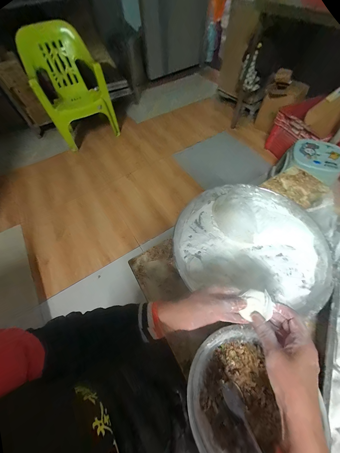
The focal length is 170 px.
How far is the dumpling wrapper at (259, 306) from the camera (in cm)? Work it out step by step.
Edges: (239, 310), (274, 310)
Real size ≈ 5.8 cm
Size in the image = 274 - 239 = 35 px
Distance = focal length * real size / size in the image = 170 * 5.8 / 35 = 28.2 cm
